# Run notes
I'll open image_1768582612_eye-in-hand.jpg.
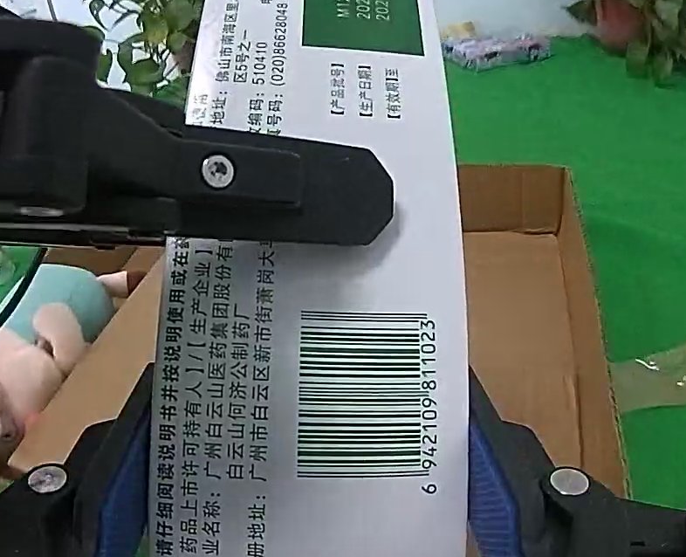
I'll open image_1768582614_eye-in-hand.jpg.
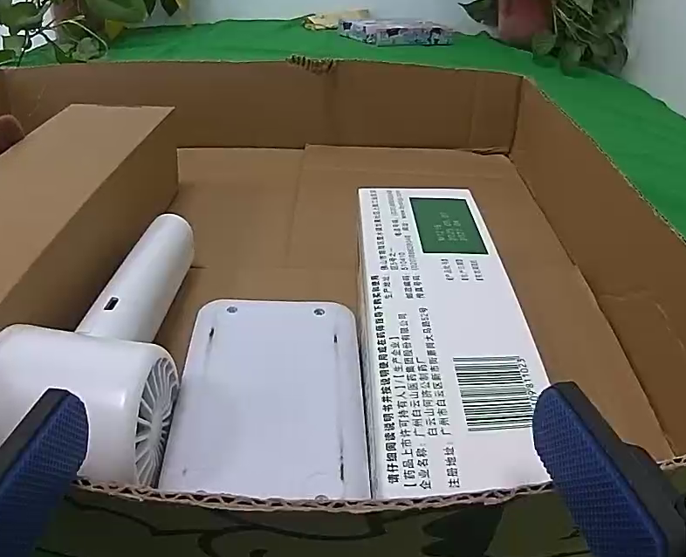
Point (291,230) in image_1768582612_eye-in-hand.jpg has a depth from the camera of 10.2 cm.
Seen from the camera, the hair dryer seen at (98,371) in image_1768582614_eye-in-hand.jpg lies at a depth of 14.4 cm.
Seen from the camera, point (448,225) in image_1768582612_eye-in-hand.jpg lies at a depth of 11.9 cm.
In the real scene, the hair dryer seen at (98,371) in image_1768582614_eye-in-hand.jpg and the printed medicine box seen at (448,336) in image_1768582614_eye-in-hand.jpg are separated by 11.8 cm, point to point.
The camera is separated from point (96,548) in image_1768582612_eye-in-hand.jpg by 6.9 cm.
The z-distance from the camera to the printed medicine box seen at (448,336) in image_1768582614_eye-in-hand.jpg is 19.1 cm.
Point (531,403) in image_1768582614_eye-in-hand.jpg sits 16.6 cm from the camera.
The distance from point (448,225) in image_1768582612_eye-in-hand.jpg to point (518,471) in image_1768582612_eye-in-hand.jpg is 5.6 cm.
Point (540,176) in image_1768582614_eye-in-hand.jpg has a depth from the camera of 36.0 cm.
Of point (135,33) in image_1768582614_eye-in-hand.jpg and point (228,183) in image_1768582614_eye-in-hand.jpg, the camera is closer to point (228,183) in image_1768582614_eye-in-hand.jpg.
